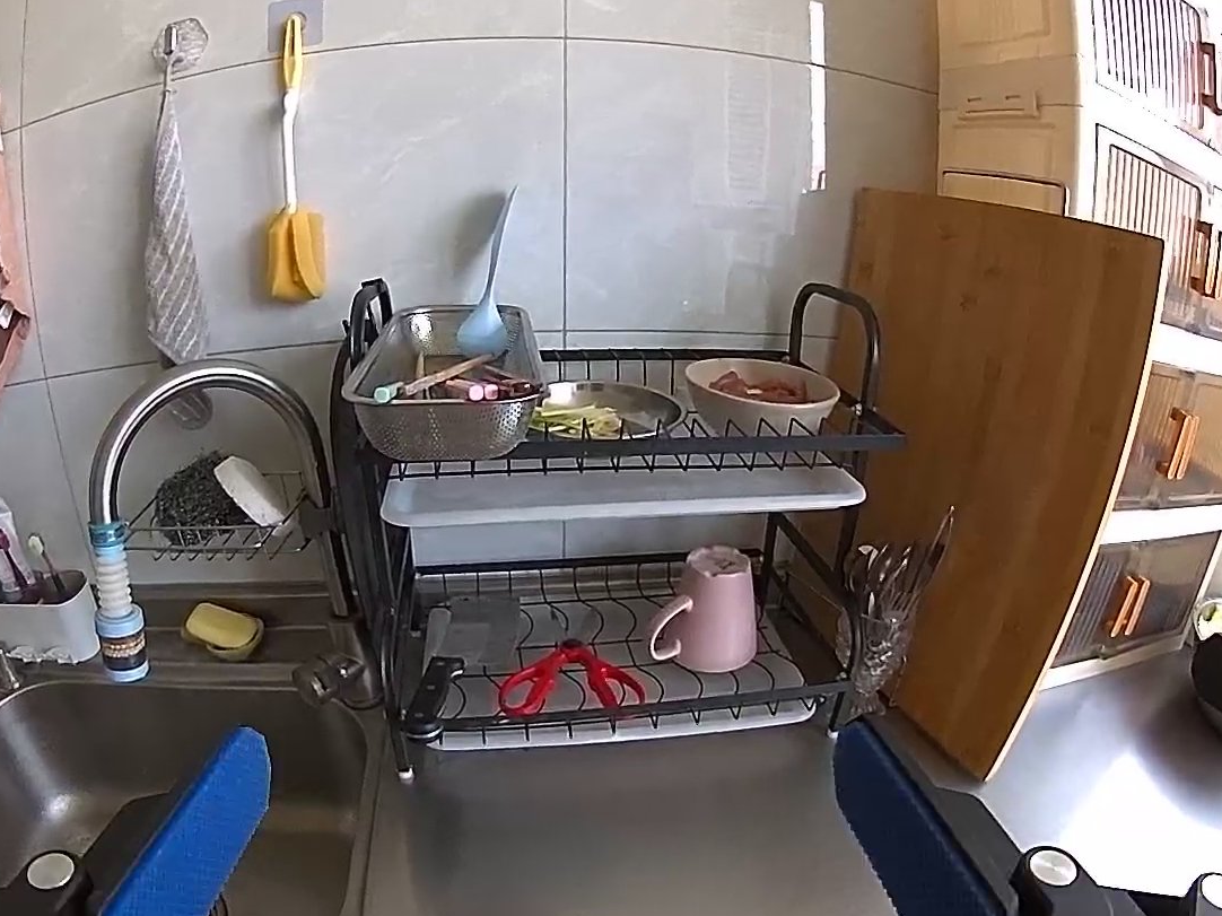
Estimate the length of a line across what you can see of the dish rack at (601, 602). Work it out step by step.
True size: about 40.9 cm
Edges: (360, 609), (860, 496)
Apparent size = sqrt((860 - 360)^2 + (609 - 496)^2) = 513 px
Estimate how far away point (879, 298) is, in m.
0.616
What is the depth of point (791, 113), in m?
0.581
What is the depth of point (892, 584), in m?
0.555
